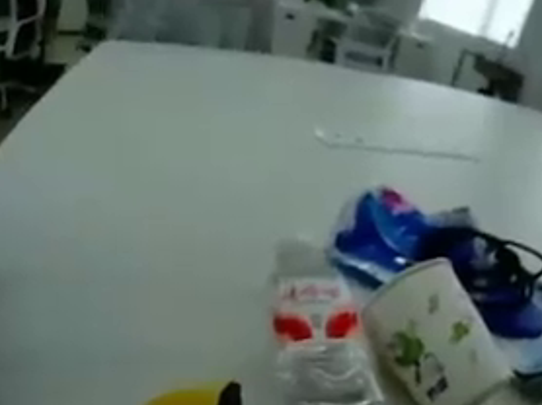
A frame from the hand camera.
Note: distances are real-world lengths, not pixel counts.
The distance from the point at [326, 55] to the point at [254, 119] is 284.7 centimetres.
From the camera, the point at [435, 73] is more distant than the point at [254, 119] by 270.6 centimetres.
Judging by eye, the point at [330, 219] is 39.6 centimetres from the camera.
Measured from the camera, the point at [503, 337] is 26.3 centimetres away.
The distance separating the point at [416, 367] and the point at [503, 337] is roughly 11.7 centimetres.
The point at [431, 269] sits 22.2 centimetres from the camera.
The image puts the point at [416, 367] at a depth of 19.8 centimetres.
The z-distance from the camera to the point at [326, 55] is 321.2 centimetres.
